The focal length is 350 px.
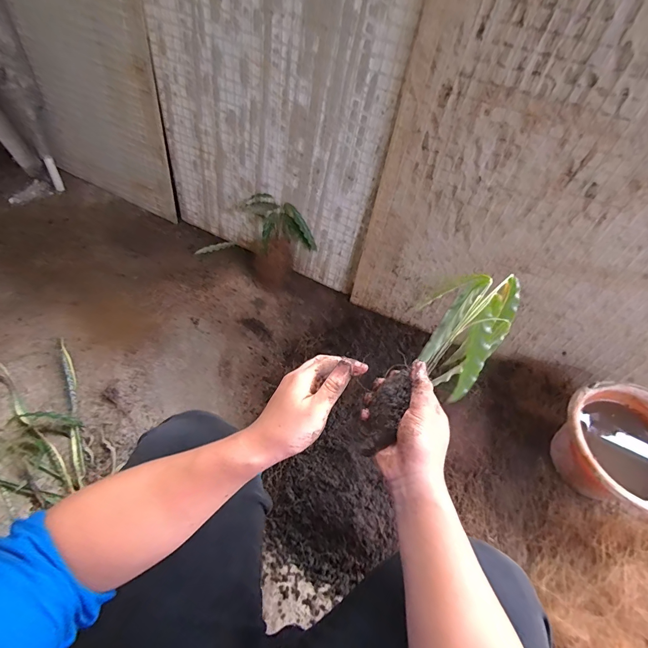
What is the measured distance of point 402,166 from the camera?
27.25 inches

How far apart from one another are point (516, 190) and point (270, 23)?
0.55m

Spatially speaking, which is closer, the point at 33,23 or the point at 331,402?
the point at 331,402

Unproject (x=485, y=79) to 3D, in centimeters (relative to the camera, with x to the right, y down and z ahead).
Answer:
(25.6, -38.8, 55.6)

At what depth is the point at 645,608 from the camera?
57.0 cm

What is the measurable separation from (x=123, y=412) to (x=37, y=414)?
0.17 metres

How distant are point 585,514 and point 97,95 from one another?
4.981 feet

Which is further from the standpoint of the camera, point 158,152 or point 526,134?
point 158,152

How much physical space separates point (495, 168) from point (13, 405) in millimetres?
1138

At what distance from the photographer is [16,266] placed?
1011mm

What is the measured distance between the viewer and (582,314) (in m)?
0.74

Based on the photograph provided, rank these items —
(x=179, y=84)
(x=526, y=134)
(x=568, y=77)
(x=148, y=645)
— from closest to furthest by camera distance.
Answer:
(x=148, y=645) → (x=568, y=77) → (x=526, y=134) → (x=179, y=84)

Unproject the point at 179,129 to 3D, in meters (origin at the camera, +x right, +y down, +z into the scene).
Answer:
(-0.362, -0.489, 0.881)

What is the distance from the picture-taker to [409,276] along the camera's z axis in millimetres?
858

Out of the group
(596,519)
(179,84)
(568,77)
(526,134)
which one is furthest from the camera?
(179,84)

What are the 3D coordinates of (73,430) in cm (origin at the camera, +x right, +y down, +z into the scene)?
(-55.5, 23.5, 77.6)

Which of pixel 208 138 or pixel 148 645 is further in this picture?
pixel 208 138

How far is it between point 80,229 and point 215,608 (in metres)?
1.11

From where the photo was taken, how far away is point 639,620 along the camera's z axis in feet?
1.88

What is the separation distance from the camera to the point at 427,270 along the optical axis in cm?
83.2

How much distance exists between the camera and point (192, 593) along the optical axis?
0.34 meters

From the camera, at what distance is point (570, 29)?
485 millimetres
